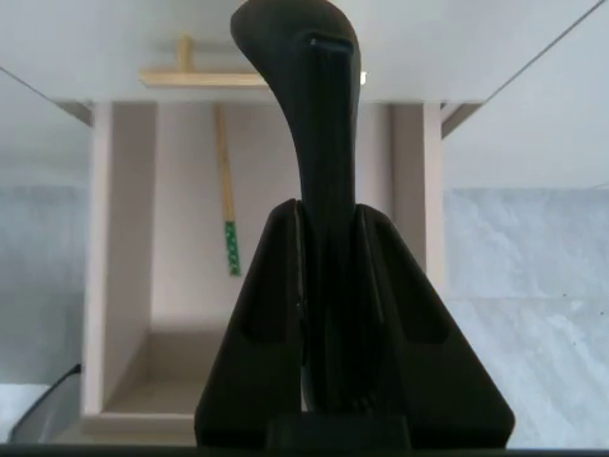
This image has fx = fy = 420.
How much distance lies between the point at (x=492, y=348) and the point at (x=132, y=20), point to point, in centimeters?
I'd say 91.9 centimeters.
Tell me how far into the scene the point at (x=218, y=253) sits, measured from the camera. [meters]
0.556 meters.
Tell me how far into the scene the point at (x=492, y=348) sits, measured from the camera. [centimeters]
Its depth is about 89.8 centimeters.
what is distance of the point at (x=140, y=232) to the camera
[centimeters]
About 49.8 centimeters.
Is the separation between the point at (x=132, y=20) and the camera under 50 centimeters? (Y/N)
Y
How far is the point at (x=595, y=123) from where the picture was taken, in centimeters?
Somewhere near 42.2 centimeters.
